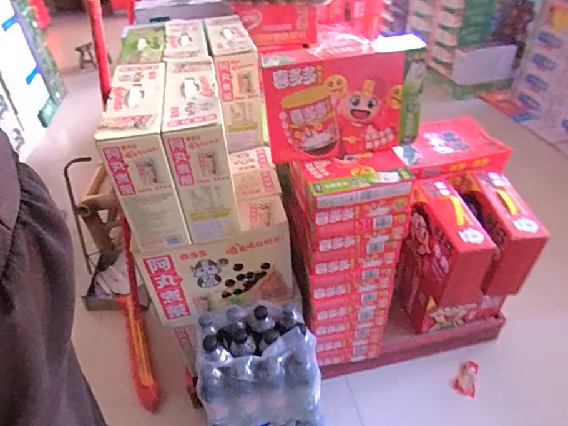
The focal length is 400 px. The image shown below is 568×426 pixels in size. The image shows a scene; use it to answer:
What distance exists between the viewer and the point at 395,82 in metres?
0.882

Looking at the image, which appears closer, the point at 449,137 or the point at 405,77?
the point at 405,77

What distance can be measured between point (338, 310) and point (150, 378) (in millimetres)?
629

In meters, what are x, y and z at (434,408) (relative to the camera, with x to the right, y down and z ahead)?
(0.459, 0.600, 1.231)

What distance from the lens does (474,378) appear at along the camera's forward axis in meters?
1.306

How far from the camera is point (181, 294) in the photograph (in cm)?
99.3

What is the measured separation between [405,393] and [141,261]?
0.921 meters

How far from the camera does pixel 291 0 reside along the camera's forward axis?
1588mm

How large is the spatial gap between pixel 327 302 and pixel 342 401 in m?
0.432

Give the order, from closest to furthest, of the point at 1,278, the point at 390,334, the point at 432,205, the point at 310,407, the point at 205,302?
the point at 1,278 < the point at 310,407 < the point at 205,302 < the point at 432,205 < the point at 390,334

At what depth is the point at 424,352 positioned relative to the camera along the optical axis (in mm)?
1343

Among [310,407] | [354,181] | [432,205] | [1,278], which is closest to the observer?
[1,278]

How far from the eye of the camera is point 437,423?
1.201m

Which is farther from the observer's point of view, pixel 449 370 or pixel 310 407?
pixel 449 370

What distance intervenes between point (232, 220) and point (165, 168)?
0.185m

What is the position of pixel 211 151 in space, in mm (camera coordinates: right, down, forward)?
(-134, -114, 747)

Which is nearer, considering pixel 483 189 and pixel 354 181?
pixel 354 181

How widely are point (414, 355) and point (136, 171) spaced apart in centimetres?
107.9

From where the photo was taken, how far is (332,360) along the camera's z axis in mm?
1229

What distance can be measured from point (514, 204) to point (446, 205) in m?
0.212

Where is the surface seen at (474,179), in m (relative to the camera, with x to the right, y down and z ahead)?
(0.576, -0.100, 1.222)

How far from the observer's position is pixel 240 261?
0.976 meters

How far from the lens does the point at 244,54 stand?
1.073 meters
